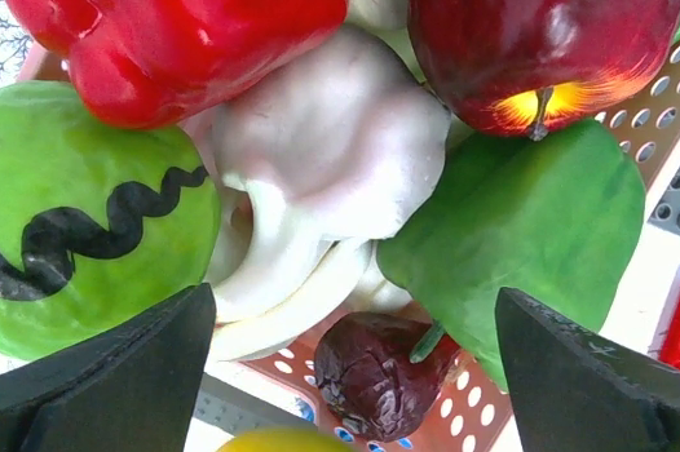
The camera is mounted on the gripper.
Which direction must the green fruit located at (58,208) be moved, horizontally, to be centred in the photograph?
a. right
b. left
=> a
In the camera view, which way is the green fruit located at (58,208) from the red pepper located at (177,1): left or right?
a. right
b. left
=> b
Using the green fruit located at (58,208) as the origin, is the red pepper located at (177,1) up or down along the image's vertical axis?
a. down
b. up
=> b
